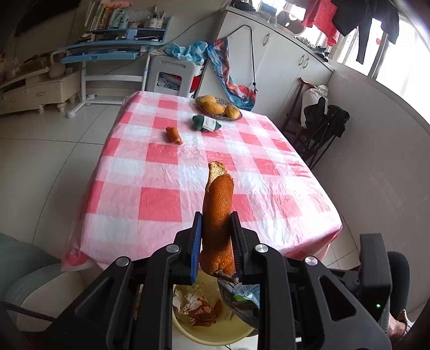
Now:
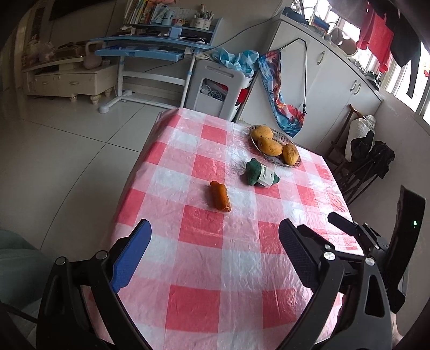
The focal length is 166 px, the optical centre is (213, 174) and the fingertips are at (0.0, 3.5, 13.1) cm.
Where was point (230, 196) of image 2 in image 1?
[182, 137]
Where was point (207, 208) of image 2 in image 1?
[165, 143]
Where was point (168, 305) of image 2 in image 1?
[140, 202]
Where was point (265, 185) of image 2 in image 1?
[209, 129]
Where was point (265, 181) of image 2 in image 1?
[208, 126]
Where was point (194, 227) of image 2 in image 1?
[156, 153]
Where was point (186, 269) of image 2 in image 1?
[152, 177]
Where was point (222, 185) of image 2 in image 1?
[174, 128]
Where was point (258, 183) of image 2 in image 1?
[203, 129]
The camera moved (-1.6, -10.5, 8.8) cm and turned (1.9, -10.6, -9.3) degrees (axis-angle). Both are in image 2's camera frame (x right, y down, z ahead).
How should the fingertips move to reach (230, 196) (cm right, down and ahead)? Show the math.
In image 1: (182, 137)
Lens distortion: small
Corrected for the turn = (182, 137) rotated by (-1.9, 10.6, 9.3) degrees = (219, 141)
Parallax in y = 141 - 196 = -55 px
Pixels from centre = 141 - 174 = -33 px
Depth = (focal length × move down - pixels from centre × move ahead) / parallax = (166 × (-10.5) - (-33) × 8.8) / (-55) = (-1743 - (-290.4)) / (-55) = -1452.6 / (-55) = 26.4 cm
Right of the camera = (x - centre x) × depth / focal length = (230 - 213) × 26.4 / 166 = 2.7 cm
Down from the camera = (y - centre y) × depth / focal length = (196 - 174) × 26.4 / 166 = 3.5 cm
From the fingertips = (right, down, depth) - fingertips = (2.7, 3.5, 26.4) - (0.0, 3.5, 13.1) = (2.7, 0.0, 13.3) cm
Between the fingers? no
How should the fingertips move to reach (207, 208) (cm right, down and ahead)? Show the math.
In image 1: (165, 143)
Lens distortion: small
Corrected for the turn = (165, 143) rotated by (-1.9, 10.6, 9.3) degrees = (202, 145)
Parallax in y = 145 - 208 = -63 px
Pixels from centre = 145 - 174 = -29 px
Depth = (focal length × move down - pixels from centre × move ahead) / parallax = (166 × (-10.5) - (-29) × 8.8) / (-63) = (-1743 - (-255.2)) / (-63) = -1487.8 / (-63) = 23.6 cm
Right of the camera = (x - centre x) × depth / focal length = (207 - 213) × 23.6 / 166 = -0.9 cm
Down from the camera = (y - centre y) × depth / focal length = (208 - 174) × 23.6 / 166 = 4.8 cm
From the fingertips = (right, down, depth) - fingertips = (-0.9, 4.8, 23.6) - (0.0, 3.5, 13.1) = (-0.9, 1.3, 10.5) cm
Between the fingers? no
